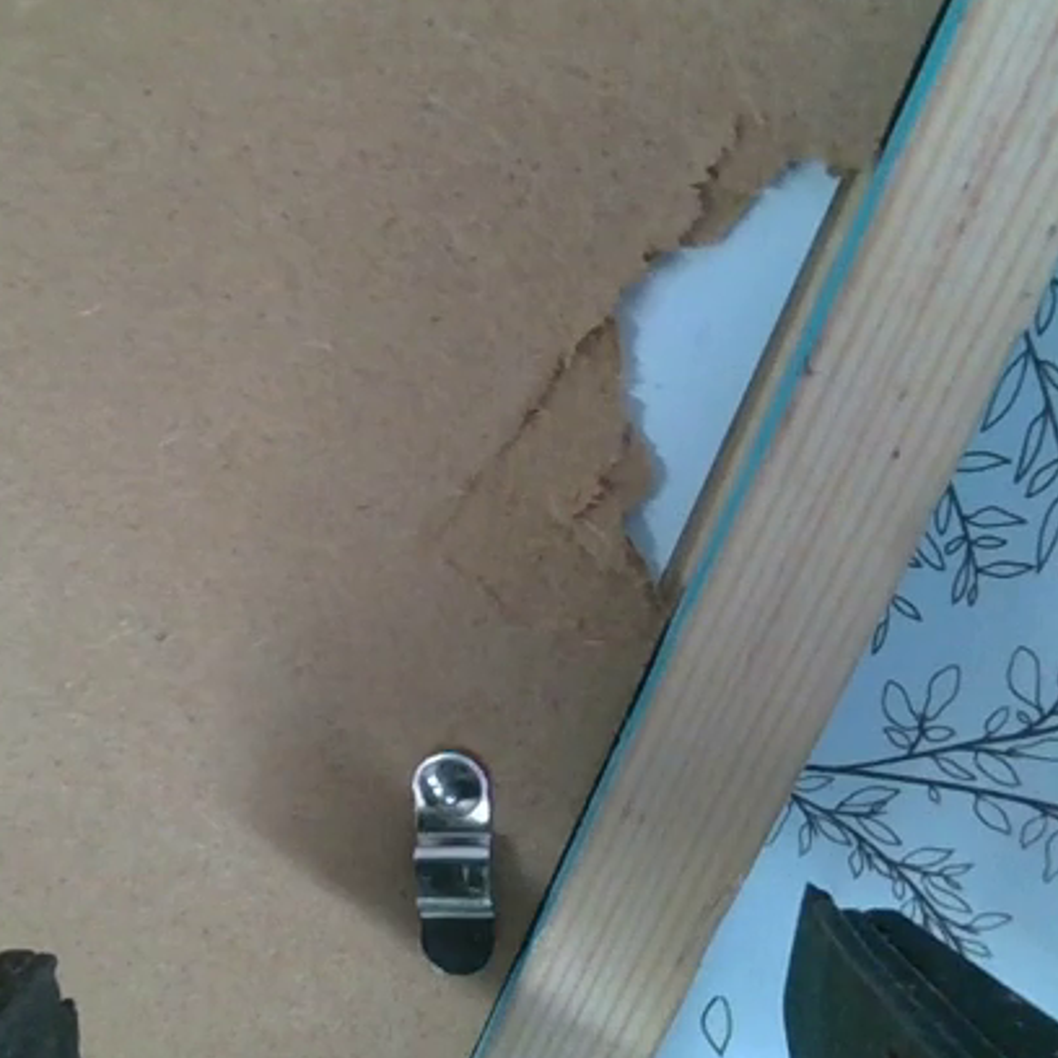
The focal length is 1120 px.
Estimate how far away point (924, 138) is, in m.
0.085
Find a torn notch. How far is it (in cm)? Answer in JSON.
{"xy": [719, 320], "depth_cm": 10.7}
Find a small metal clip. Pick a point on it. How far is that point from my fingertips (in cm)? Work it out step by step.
Where the fingertips would meet: pixel (424, 1010), depth ≈ 9.5 cm
Small metal clip: pixel (449, 849), depth ≈ 11.7 cm
Forward = object depth − fingertip depth = 11.7 − 9.5 = 2.2 cm
Right of the fingertips ≈ 0.3 cm
Down from the fingertips ≈ -0.9 cm
Distance = √(forward² + right² + down²) = √(2.2² + 0.3² + (-0.9)²) = 2.4 cm
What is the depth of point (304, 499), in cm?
12.1
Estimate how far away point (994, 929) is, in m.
0.113
